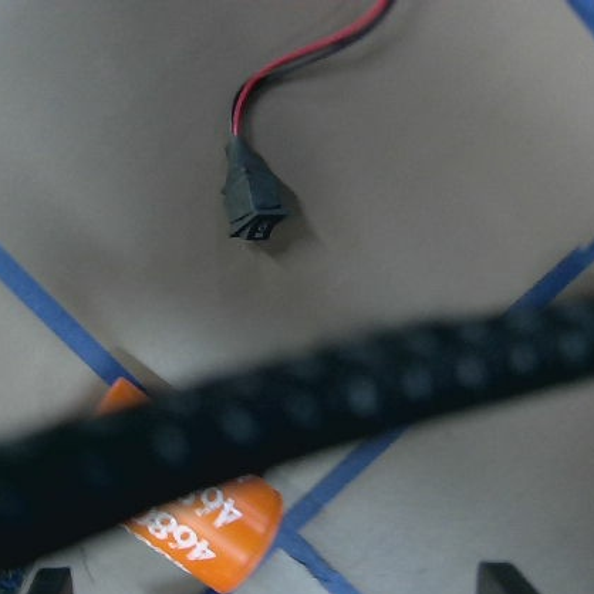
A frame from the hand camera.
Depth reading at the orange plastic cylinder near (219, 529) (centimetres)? 24.7
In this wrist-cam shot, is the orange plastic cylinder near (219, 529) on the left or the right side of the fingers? left
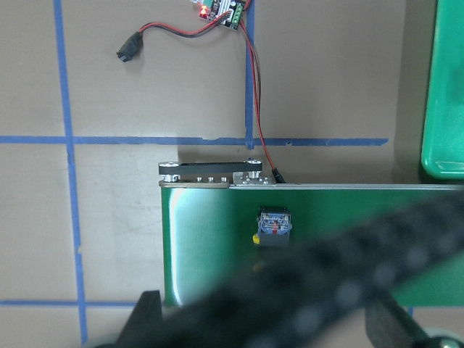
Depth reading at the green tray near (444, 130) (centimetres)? 44.7
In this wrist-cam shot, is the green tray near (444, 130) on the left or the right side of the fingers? right
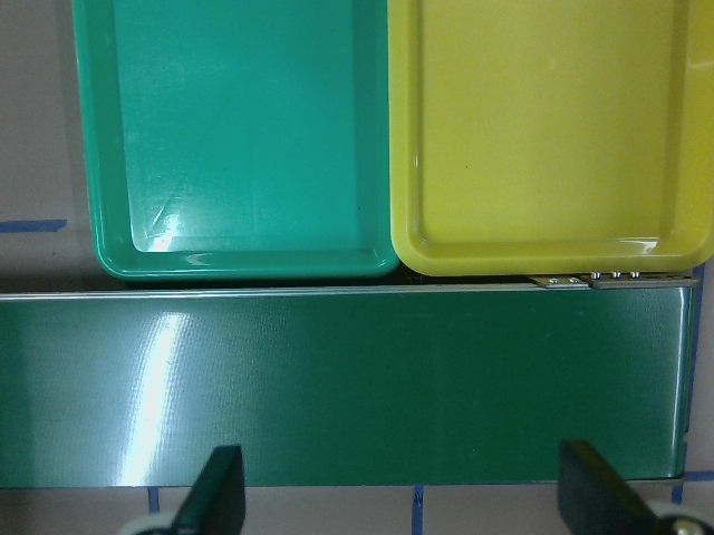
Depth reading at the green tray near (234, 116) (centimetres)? 42.4
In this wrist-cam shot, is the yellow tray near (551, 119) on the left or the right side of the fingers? right
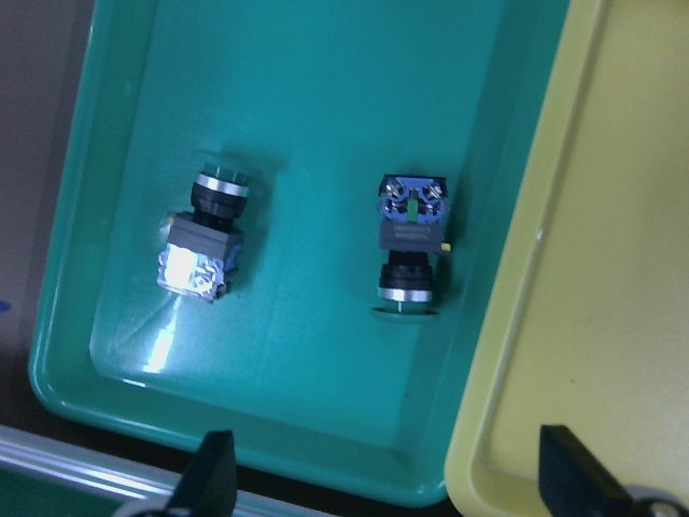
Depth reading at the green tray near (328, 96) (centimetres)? 28.1
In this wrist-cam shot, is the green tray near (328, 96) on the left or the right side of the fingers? left
